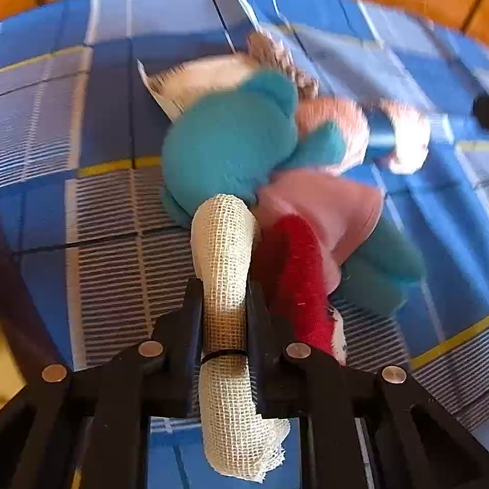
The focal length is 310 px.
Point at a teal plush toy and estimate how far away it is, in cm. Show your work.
Pixel: (237, 136)
Edge pixels: (214, 93), (260, 185)
Apparent size = √((260 - 214)² + (185 - 93)²) = 103 px
Real size ≈ 4.7 cm
Distance from the camera = focal length · real size / apparent size = 310 · 4.7 / 103 = 14.1 cm
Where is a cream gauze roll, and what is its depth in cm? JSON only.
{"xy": [243, 442], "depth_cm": 8.2}
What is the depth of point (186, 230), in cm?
16.8
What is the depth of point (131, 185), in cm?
17.8
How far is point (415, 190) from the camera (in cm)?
19.6
